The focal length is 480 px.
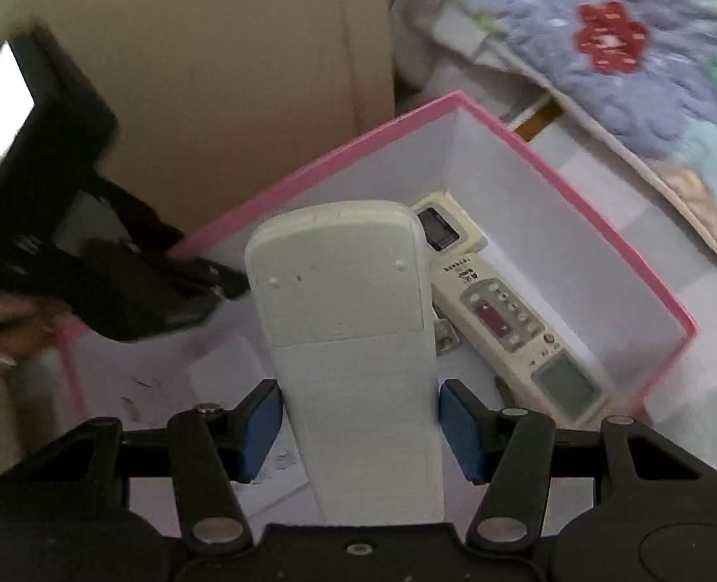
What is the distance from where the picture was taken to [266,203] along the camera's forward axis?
26.0 cm

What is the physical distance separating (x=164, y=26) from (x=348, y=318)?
204 mm

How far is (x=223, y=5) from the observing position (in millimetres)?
219

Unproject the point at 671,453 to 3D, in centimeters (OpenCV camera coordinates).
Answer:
(5.6, 3.0, 7.0)

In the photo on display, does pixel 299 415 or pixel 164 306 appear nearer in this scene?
pixel 299 415

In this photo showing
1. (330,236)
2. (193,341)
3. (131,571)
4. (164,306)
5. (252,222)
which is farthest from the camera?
(193,341)

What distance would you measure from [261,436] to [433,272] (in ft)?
0.737

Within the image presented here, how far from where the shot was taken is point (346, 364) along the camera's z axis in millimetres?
122

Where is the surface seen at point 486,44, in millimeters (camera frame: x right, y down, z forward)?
(87, -167, 286)

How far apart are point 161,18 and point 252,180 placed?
149 mm

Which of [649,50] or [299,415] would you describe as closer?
[299,415]

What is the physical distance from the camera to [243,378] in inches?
11.67

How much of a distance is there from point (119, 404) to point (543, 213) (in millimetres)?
282

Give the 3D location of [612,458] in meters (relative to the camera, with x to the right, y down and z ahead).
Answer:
(0.044, 0.029, 0.072)

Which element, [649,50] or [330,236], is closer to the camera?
[330,236]

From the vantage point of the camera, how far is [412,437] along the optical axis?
0.428 ft

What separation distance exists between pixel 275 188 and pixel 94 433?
0.195 meters

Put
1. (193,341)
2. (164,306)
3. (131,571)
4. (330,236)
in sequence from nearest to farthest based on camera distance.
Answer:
(131,571), (330,236), (164,306), (193,341)

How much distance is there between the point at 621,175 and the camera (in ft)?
0.980

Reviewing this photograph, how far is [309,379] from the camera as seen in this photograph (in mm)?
124

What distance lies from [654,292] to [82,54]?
32.8 centimetres

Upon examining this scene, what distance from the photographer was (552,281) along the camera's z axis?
11.83 inches

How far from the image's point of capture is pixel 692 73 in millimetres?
201
